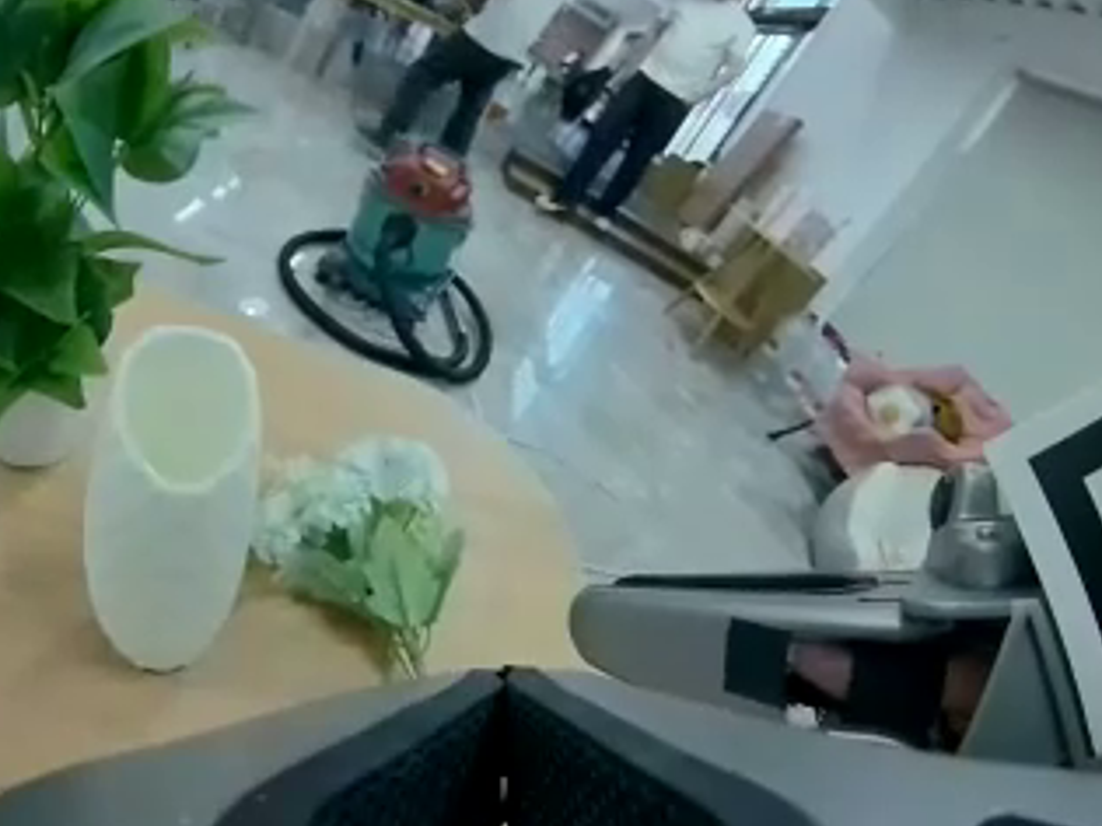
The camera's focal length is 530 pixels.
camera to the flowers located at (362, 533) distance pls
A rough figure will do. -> 31 cm, roughly.
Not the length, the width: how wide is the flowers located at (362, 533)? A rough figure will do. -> I'd put it at 13 cm.
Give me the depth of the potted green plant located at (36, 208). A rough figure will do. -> Estimated at 18 cm.
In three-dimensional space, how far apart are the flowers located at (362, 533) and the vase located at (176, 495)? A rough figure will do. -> Close to 16 cm.
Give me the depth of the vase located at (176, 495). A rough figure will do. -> It's roughly 16 cm from the lens.
